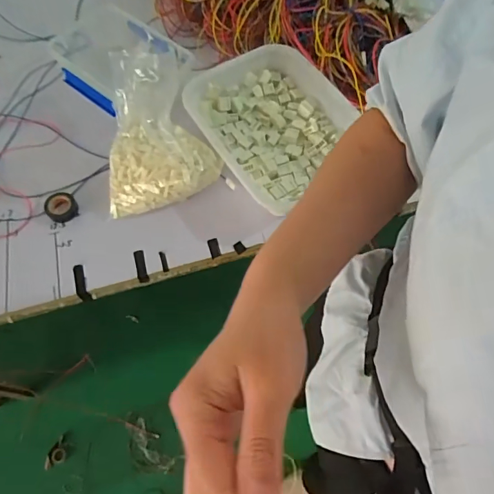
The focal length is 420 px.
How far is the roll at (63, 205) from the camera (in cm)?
72.3
